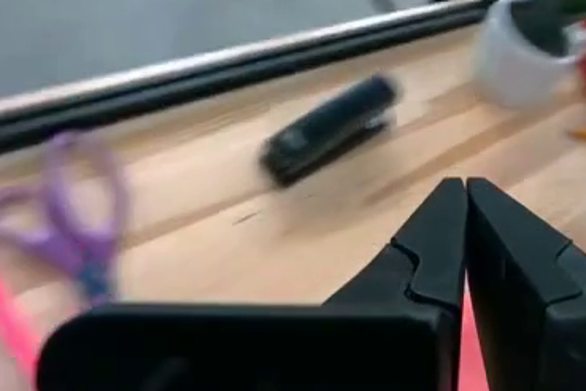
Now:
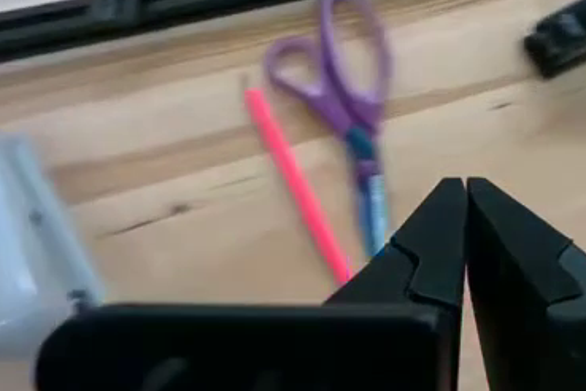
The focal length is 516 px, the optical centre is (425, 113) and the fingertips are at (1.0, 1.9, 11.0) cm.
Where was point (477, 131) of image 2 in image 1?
[221, 245]
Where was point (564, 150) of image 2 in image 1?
[307, 246]
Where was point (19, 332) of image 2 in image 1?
out of view
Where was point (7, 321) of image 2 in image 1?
out of view
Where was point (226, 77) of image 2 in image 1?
out of view
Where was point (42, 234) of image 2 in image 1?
out of view
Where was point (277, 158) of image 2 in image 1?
out of view
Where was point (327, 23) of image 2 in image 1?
[55, 167]
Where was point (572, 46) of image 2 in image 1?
[299, 158]
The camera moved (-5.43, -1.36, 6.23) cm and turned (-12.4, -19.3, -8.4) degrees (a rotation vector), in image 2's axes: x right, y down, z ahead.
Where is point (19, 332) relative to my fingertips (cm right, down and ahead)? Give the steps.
Same point in image 1: out of view, so can't triangulate
Estimated depth ≈ 22.8 cm
Right of the camera ≈ -18.2 cm
Down from the camera ≈ 9.8 cm
From the fingertips = (right, down, depth) - fingertips = (-18.2, 9.8, 22.8) - (1.0, 1.9, 11.0) = (-19.2, 7.9, 11.8) cm
Between the fingers? no
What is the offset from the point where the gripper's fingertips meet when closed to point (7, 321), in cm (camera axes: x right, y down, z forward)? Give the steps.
Same point in image 1: out of view, so can't triangulate
Estimated depth ≈ 22.9 cm
Right of the camera ≈ -18.9 cm
Down from the camera ≈ 9.4 cm
From the fingertips = (right, down, depth) - fingertips = (-18.9, 9.4, 22.9) - (1.0, 1.9, 11.0) = (-19.9, 7.5, 11.9) cm
Between the fingers? no
